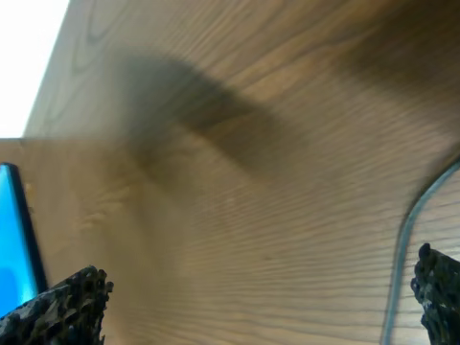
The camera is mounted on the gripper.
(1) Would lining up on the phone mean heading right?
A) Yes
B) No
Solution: B
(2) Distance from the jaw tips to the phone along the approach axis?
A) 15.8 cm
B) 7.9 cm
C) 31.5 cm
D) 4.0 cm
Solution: D
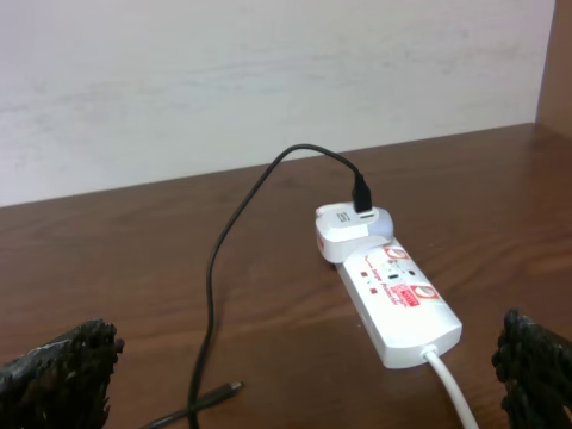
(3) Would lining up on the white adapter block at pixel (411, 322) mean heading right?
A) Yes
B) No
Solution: A
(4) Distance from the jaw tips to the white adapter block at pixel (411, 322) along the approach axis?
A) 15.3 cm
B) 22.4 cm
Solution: A
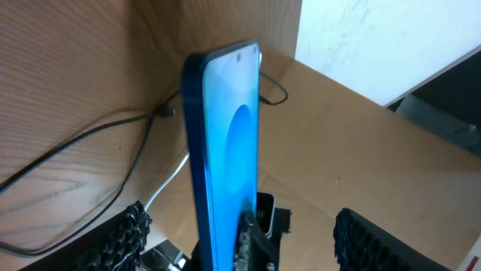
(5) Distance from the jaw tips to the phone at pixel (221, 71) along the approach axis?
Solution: 1.9 cm
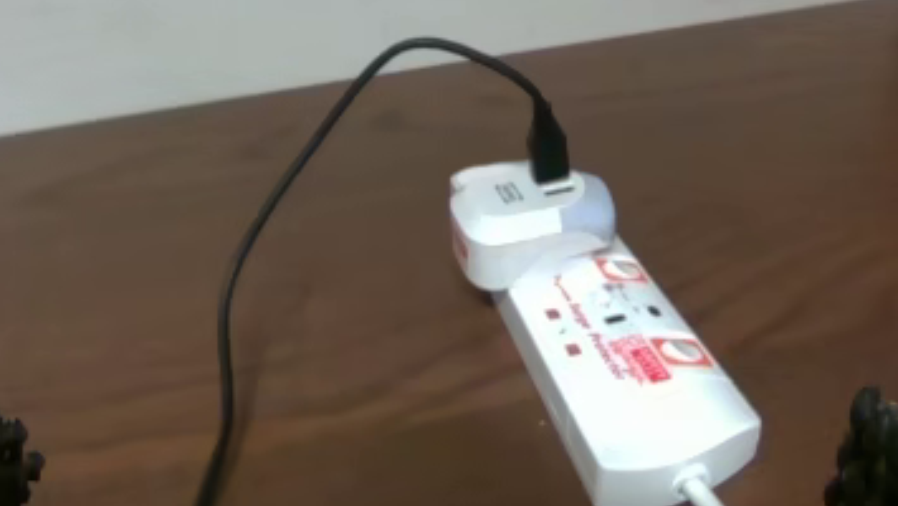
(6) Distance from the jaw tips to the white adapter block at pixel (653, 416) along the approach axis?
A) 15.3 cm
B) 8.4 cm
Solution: A
